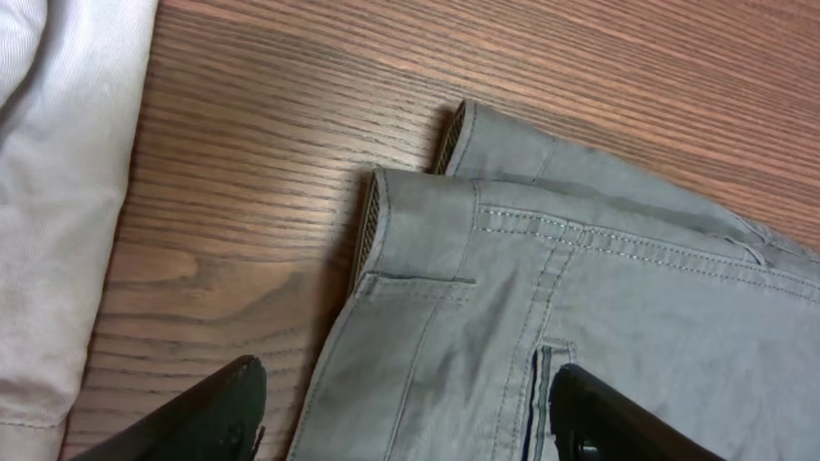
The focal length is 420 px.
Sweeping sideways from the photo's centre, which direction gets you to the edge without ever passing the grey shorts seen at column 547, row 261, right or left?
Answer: left
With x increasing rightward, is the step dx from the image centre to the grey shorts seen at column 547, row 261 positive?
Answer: yes
